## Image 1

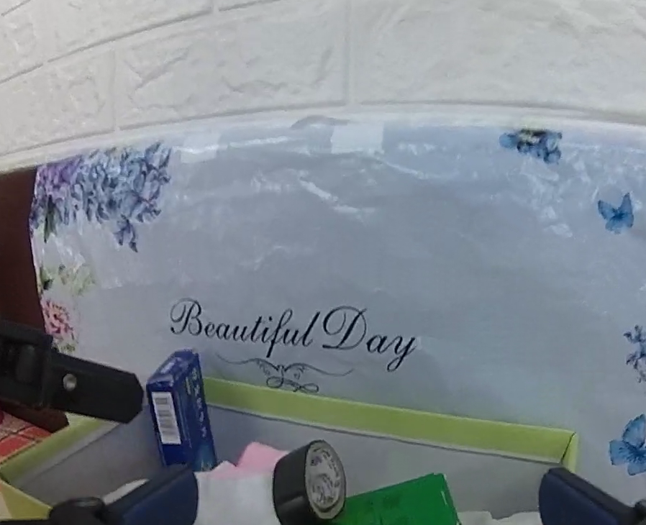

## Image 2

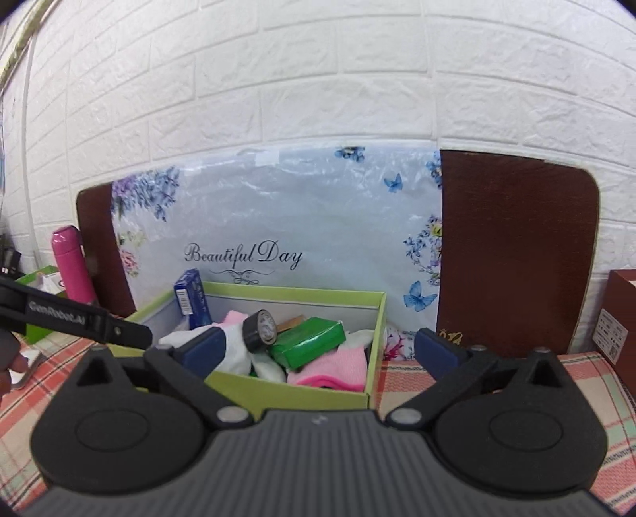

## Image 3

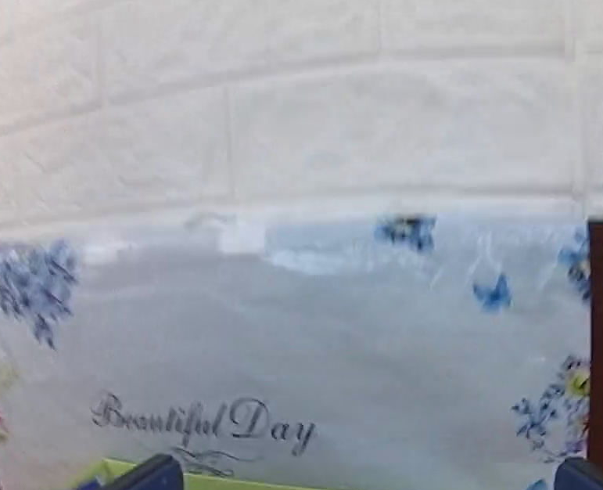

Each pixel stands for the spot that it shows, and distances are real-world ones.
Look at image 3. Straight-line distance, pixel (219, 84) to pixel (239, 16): forty-five millimetres.
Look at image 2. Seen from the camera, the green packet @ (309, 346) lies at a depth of two hundred fifty-two millimetres.
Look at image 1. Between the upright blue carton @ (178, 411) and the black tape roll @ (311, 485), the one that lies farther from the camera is the upright blue carton.
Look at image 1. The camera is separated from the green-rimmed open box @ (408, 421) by two hundred ninety-three millimetres.
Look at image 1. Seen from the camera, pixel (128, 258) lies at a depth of three hundred seventy-three millimetres.
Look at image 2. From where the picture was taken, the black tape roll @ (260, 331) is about two hundred sixty-five millimetres away.
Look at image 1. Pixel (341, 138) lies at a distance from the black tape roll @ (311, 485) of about one hundred eighty-four millimetres.
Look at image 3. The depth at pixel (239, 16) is three hundred forty-two millimetres.
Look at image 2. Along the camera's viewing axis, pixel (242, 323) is two hundred eighty-six millimetres out.
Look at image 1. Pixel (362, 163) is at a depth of two hundred ninety millimetres.
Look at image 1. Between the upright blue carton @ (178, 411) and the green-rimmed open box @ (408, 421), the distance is one hundred thirty-nine millimetres.
